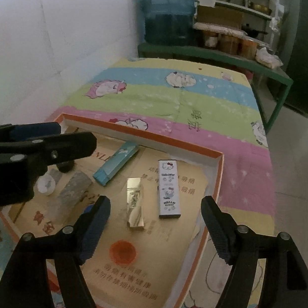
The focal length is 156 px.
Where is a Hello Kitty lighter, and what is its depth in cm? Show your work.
Location: (170, 189)
Edge pixels: (158, 189), (178, 188)
Apparent size = √((178 − 158)² + (189 − 188)²) = 20 px
Actual size ≈ 2.5 cm
Depth = focal length × actual size ÷ apparent size = 156 × 2.5 ÷ 20 = 19.5 cm
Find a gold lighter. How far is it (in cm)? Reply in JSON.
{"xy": [135, 202], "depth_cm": 16.6}
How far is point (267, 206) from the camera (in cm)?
17.4
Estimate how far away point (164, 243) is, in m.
0.156
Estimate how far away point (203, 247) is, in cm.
12.6
